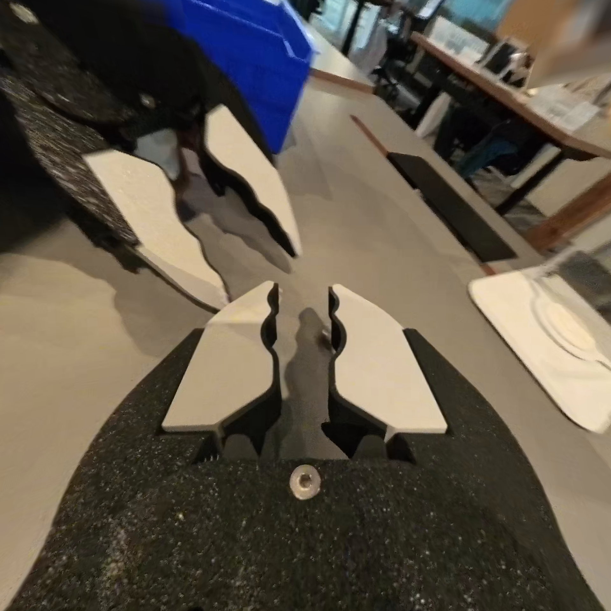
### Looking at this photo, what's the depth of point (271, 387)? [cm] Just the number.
7.1

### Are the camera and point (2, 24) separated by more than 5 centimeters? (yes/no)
Yes

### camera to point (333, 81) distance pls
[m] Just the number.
0.567

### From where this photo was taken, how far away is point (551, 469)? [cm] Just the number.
19.1

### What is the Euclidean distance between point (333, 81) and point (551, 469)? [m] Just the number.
0.733

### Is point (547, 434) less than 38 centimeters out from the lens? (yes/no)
Yes

